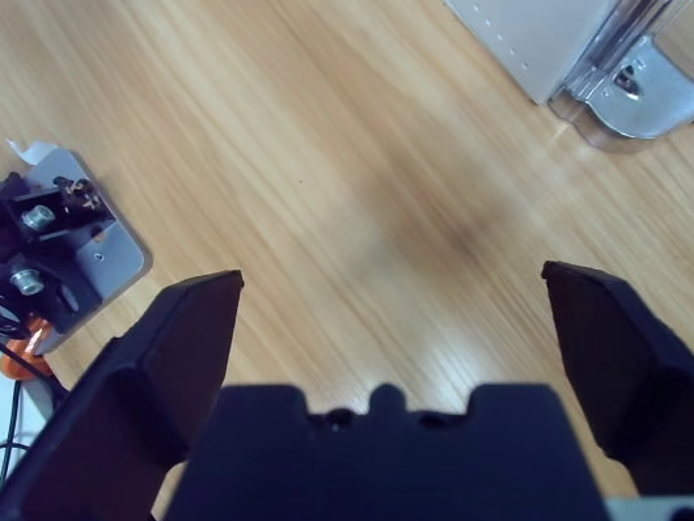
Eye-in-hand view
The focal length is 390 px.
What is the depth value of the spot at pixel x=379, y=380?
About 25.3 centimeters from the camera.

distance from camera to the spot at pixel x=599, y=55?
The camera is 19.4 centimeters from the spot at pixel x=599, y=55.

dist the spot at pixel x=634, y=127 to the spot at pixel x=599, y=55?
5.0 centimeters or so.

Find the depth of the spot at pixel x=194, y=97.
The depth is 29.6 centimeters.

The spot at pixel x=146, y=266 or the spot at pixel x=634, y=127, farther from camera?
I'd go with the spot at pixel x=146, y=266.

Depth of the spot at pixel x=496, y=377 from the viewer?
It's 24.3 centimeters away.

